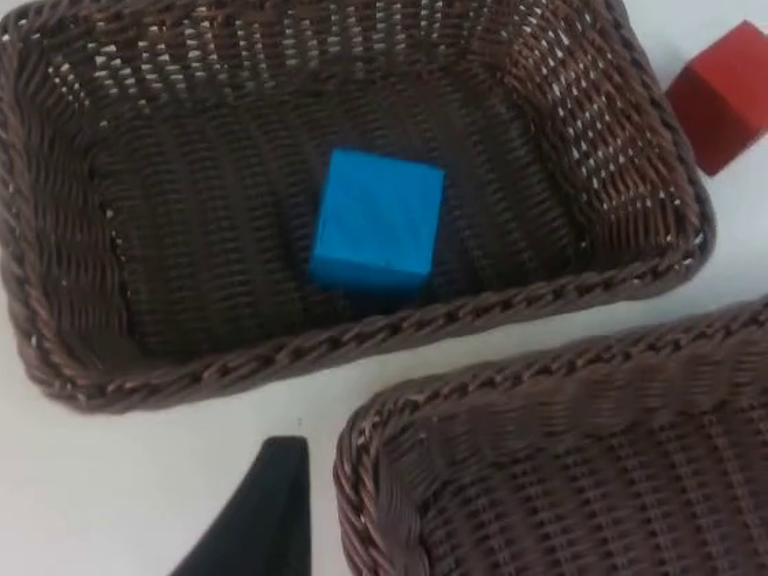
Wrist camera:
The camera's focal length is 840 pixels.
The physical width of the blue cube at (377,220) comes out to 4.9 centimetres.
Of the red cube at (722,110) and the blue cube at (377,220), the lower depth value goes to the blue cube.
